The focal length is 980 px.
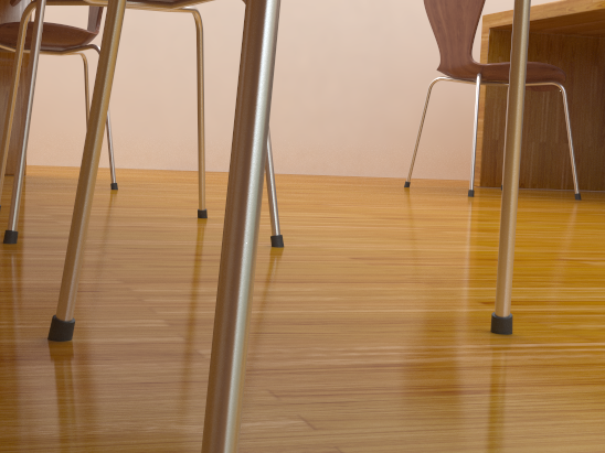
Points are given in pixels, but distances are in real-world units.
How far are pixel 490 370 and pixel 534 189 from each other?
3.02 meters

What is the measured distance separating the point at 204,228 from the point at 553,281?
59cm

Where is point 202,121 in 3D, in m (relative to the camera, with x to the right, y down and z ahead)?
(-0.17, -0.18, 1.67)

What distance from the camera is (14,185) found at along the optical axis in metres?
1.22

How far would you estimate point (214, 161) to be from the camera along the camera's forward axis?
3.75 metres

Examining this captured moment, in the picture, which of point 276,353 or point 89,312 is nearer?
point 276,353

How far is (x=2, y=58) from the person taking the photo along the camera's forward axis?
107 inches

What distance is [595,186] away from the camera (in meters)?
3.67

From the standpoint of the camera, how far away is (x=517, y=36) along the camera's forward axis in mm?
750

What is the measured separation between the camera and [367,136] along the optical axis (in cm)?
396

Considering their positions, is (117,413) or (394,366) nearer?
(117,413)

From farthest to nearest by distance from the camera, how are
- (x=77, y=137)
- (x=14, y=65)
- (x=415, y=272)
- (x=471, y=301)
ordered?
(x=77, y=137), (x=14, y=65), (x=415, y=272), (x=471, y=301)

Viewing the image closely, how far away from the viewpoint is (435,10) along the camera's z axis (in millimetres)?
3098

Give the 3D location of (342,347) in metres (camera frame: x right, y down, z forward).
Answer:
(0.03, 0.09, 0.73)

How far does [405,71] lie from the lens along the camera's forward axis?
399 centimetres

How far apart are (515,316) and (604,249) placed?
71 cm

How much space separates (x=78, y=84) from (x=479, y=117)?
145cm

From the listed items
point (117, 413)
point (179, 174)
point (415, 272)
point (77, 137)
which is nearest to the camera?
point (117, 413)

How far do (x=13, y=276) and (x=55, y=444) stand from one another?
0.53 m

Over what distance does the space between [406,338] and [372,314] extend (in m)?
0.10

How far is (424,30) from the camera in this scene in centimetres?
400

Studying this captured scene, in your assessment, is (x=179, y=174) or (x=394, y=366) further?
(x=179, y=174)

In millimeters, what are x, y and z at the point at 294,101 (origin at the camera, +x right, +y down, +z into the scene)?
(-33, -490, 3840)
